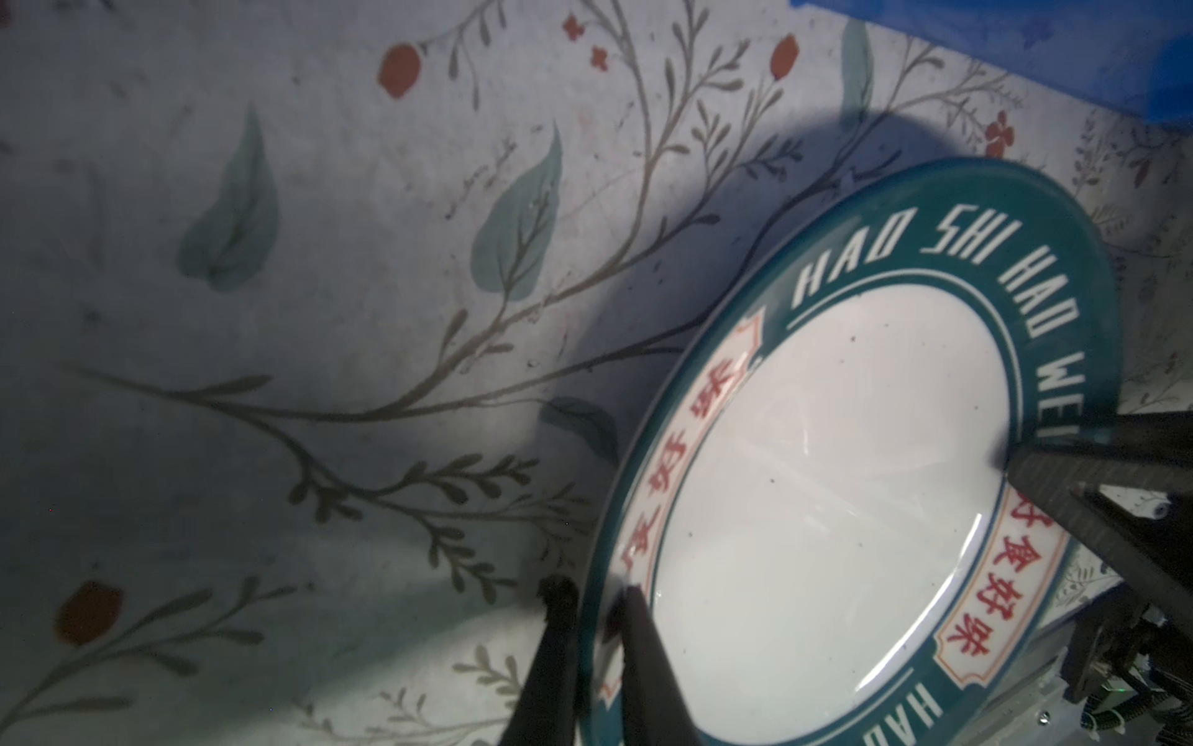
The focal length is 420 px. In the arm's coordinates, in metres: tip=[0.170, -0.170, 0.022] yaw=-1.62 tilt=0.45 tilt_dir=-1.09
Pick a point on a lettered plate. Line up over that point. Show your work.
Lettered plate: pixel (830, 545)
Spot straight below the gripper: (571, 573)
Error right in the picture ≈ 0.082 m
Error up in the picture ≈ -0.008 m (as if seen from straight overhead; perspective puts the point's pixel above the landing spot)
Picture right, in the arm's axes = (cos(yaw), sin(yaw)) = (cos(-1.62), sin(-1.62)) = (-0.049, -0.999)
Picture up, in the arm's axes = (-sin(yaw), cos(yaw)) = (0.999, -0.049)
Move = error right × picture right + error up × picture up = 0.082 × (-0.049, -0.999) + (-0.008) × (0.999, -0.049) = (-0.012, -0.082) m
New position = tip + move = (0.170, -0.170) + (-0.012, -0.082) = (0.158, -0.252) m
Distance to move = √((-0.012)² + (-0.082)²) = 0.083 m
Lined up before moving (within 0.02 m)? 0.083 ≥ 0.02, so no
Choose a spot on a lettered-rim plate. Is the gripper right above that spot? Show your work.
Lettered-rim plate: pixel (979, 231)
Spot straight below the gripper: (571, 573)
Error right in the picture ≈ 0.105 m
Error up in the picture ≈ 0.080 m
Picture right, in the arm's axes = (cos(yaw), sin(yaw)) = (cos(-1.62), sin(-1.62)) = (-0.049, -0.999)
Picture up, in the arm's axes = (-sin(yaw), cos(yaw)) = (0.999, -0.049)
Move = error right × picture right + error up × picture up = 0.105 × (-0.049, -0.999) + 0.080 × (0.999, -0.049) = (0.075, -0.109) m
New position = tip + move = (0.170, -0.170) + (0.075, -0.109) = (0.245, -0.279) m
Distance to move = √(0.075² + (-0.109)²) = 0.132 m
Lined up (within 0.02 m)? 0.132 ≥ 0.02, so no
